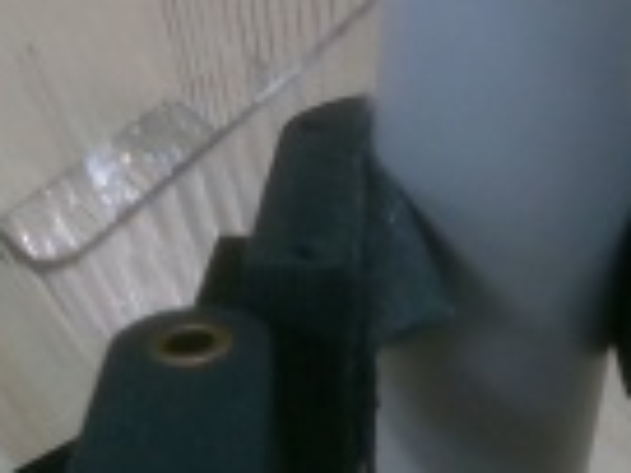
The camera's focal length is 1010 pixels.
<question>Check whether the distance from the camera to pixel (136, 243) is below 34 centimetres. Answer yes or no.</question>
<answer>yes</answer>
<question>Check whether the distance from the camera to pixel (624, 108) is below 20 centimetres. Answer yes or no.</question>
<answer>yes</answer>
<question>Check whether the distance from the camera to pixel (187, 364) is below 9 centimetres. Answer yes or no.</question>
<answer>yes</answer>
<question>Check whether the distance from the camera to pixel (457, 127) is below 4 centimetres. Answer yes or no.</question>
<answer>no</answer>
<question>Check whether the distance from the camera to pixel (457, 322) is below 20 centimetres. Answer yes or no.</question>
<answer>yes</answer>
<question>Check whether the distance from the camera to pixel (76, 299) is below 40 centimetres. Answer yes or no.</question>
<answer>yes</answer>
